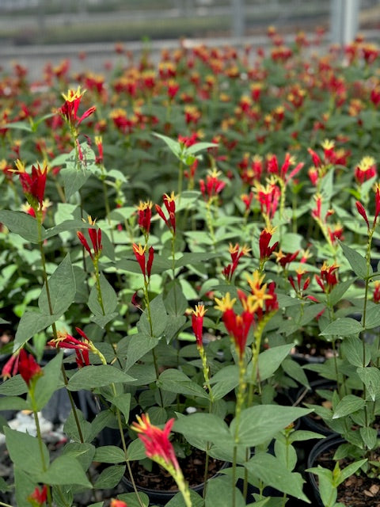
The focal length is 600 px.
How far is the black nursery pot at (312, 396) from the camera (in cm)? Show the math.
Edge pixels: (324, 379), (324, 435)
Actual size ≈ 12.3 cm
Size in pixels = 435 - 379 = 56 px
Depth = focal length × actual size / size in pixels = 600 × 12.3 / 56 = 131.8 cm
